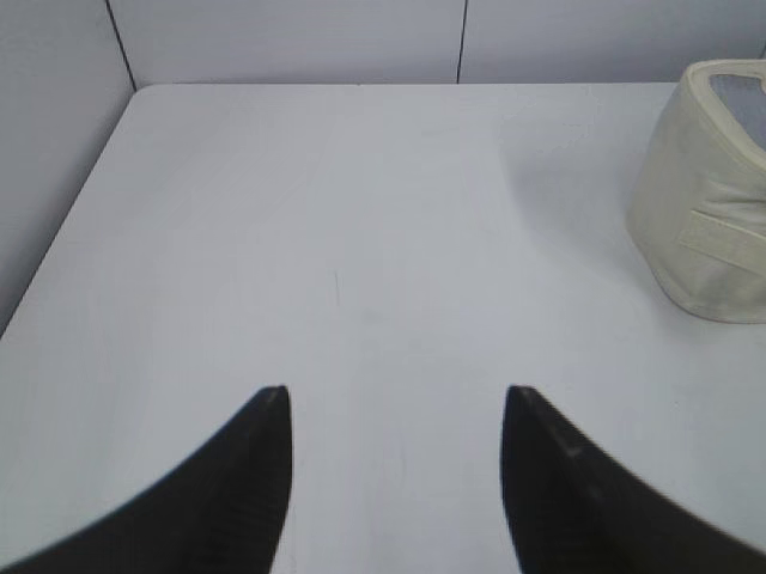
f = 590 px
Q: right shift needed to reach the bag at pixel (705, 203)? Answer yes or no.
A: yes
Q: how far in front of the tool tip is the bag, along the approach
A: Around 287 millimetres to go.
